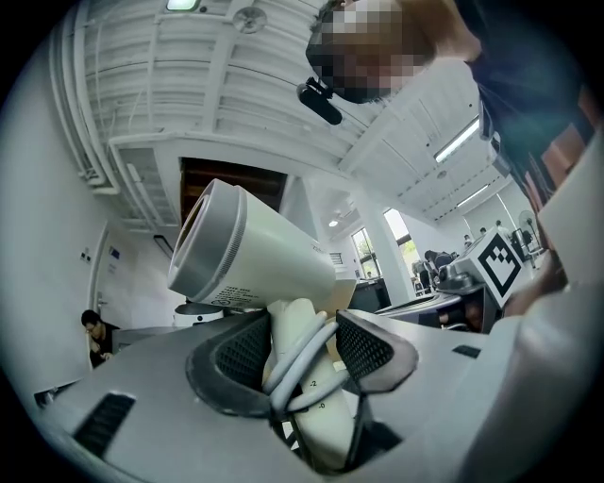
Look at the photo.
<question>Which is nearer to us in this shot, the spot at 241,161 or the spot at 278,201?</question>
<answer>The spot at 241,161 is closer.</answer>
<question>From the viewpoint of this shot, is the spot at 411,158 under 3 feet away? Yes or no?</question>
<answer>No</answer>
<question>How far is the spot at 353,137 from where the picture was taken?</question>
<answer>About 4.8 feet from the camera.</answer>
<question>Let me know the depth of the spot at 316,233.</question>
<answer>The spot at 316,233 sits about 4.4 feet away.</answer>
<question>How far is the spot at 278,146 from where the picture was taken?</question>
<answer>Roughly 4.7 feet.</answer>
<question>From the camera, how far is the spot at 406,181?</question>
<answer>Maybe 7.6 feet.</answer>
